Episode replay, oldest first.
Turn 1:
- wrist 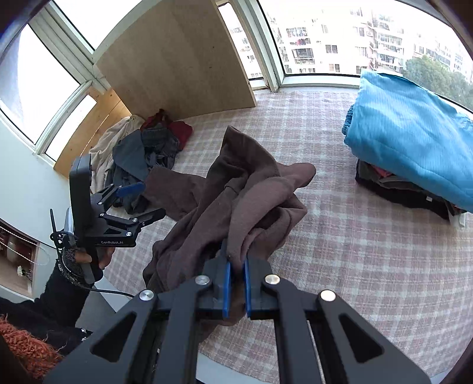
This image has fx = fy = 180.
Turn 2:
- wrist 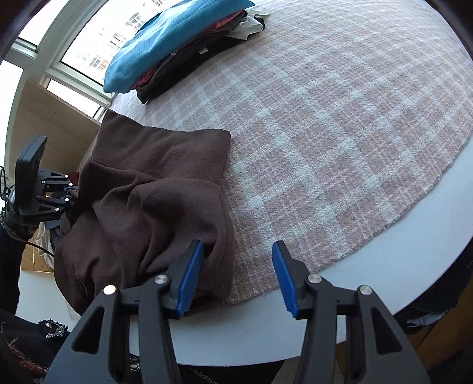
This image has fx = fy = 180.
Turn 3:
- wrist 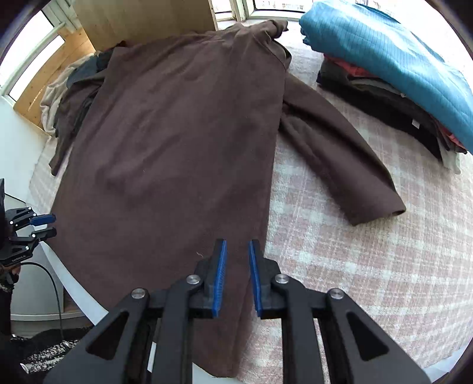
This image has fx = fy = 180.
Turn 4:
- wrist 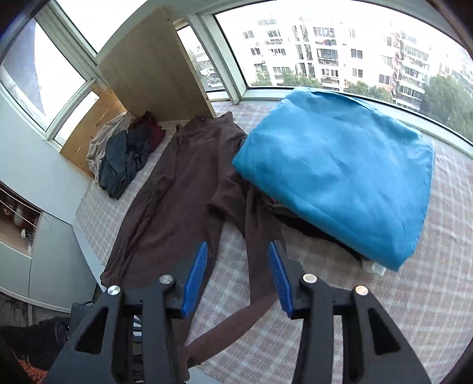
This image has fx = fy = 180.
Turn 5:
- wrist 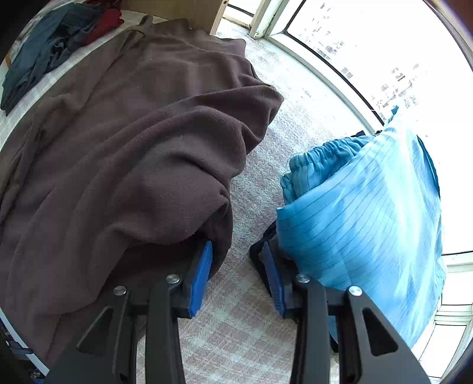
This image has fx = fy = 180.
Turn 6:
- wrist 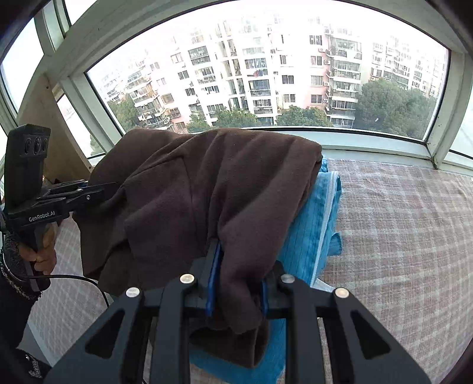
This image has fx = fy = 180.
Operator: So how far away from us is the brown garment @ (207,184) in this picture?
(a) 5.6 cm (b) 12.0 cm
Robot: b
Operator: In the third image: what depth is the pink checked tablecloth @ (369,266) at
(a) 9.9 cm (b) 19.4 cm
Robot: a
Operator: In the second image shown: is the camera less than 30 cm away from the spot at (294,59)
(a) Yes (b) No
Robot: a
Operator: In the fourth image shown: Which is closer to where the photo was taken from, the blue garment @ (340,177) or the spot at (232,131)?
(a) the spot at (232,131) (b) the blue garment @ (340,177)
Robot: b
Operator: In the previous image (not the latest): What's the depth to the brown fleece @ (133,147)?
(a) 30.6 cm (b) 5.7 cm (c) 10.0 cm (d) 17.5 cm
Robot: c
